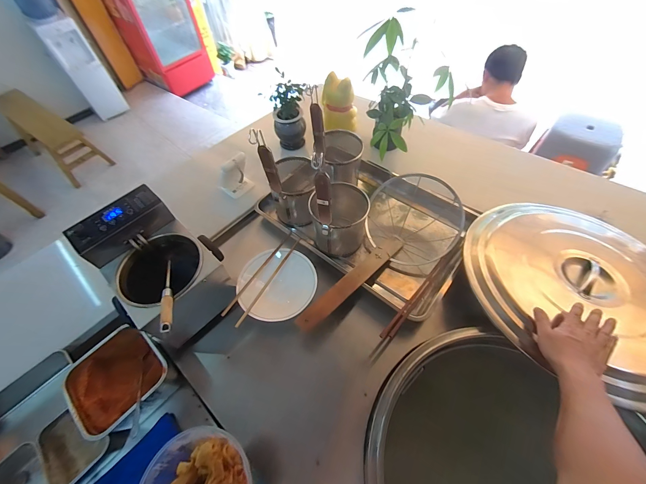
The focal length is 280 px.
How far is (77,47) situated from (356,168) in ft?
6.167

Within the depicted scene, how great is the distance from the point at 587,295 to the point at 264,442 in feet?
2.500

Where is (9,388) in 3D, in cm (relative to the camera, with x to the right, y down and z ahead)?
(-61.8, 28.9, 55.0)

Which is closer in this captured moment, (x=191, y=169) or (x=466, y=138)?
(x=191, y=169)

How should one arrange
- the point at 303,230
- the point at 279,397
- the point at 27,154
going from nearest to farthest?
the point at 279,397
the point at 303,230
the point at 27,154

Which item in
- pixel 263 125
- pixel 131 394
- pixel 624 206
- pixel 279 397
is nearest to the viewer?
pixel 131 394

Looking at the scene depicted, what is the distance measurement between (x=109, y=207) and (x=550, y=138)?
1.790 metres

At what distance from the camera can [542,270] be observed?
0.627 meters

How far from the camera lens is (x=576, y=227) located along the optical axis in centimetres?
72.3

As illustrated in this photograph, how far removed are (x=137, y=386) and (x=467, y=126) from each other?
65.13 inches

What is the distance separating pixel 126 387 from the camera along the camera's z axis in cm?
55.1

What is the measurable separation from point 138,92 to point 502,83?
7.958ft

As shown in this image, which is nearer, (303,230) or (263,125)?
(303,230)

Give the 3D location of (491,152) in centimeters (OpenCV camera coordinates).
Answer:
(80.3, -42.6, 133.8)

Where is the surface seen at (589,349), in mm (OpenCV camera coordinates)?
(446, 180, 470)

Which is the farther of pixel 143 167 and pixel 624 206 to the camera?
pixel 143 167

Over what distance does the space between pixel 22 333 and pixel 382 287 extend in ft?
3.877

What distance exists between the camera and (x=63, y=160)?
151.3 centimetres

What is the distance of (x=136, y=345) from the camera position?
61.1cm

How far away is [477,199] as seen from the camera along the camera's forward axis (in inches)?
59.11

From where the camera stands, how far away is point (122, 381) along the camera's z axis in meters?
0.556

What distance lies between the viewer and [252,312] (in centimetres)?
63.5

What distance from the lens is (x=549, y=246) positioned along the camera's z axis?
2.273ft
